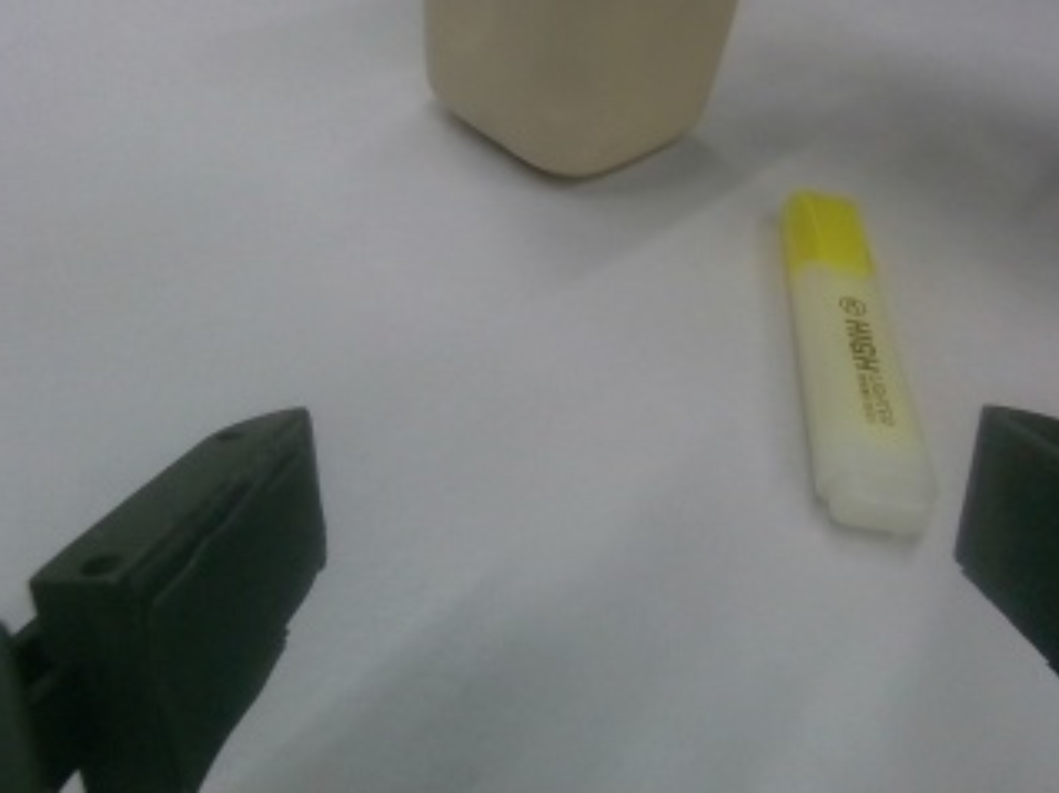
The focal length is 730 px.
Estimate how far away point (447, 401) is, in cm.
16.9
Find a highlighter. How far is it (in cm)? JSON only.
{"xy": [854, 384], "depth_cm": 16.9}
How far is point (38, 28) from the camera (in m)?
0.255
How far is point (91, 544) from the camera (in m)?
0.062
